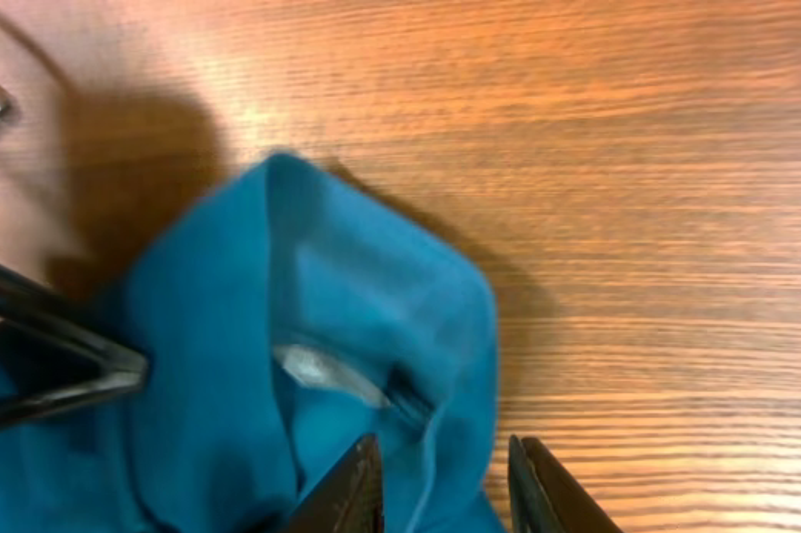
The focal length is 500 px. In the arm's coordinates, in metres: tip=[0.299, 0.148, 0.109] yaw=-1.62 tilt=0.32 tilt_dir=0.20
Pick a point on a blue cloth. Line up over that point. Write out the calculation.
Blue cloth: pixel (292, 263)
Going straight down, the gripper lands at: (481, 326)
Gap right in the image ≈ -0.082 m
Gap up in the image ≈ 0.025 m
Image right, in the arm's axes = (cos(yaw), sin(yaw)) = (cos(-1.62), sin(-1.62)) = (-0.049, -0.999)
Image up, in the arm's axes = (-sin(yaw), cos(yaw)) = (0.999, -0.049)
Move = gap right * image right + gap up * image up = -0.082 * (-0.049, -0.999) + 0.025 * (0.999, -0.049) = (0.029, 0.081) m
Target = tip + move = (0.299, 0.148) + (0.029, 0.081) = (0.328, 0.229) m
Length of the move = sqrt(0.029^2 + 0.081^2) = 0.086 m
Already lined up (within 0.02 m)? 0.086 >= 0.02, so no
